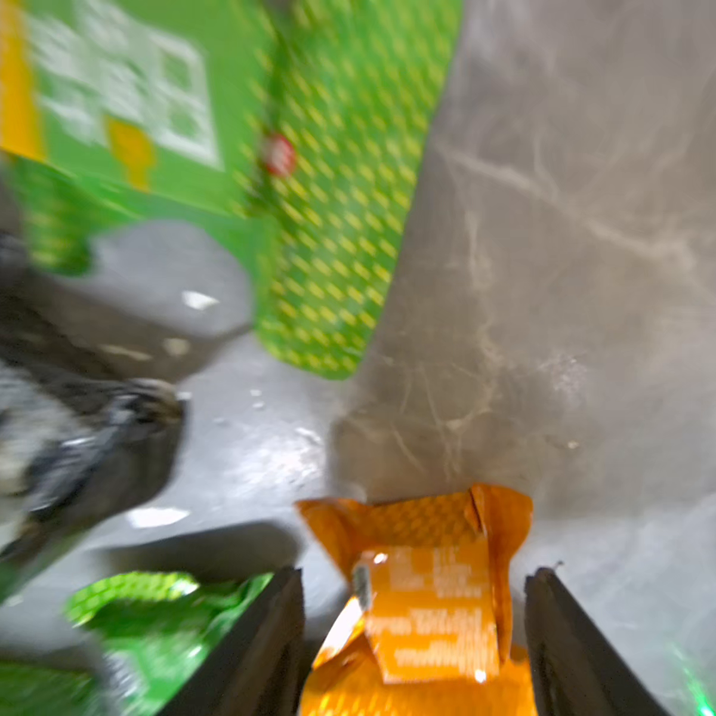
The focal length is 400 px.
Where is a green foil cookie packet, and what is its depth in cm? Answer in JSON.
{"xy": [238, 117], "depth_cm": 6.7}
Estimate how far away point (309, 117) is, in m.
0.070
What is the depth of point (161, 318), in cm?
9.6
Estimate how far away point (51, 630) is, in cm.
12.8
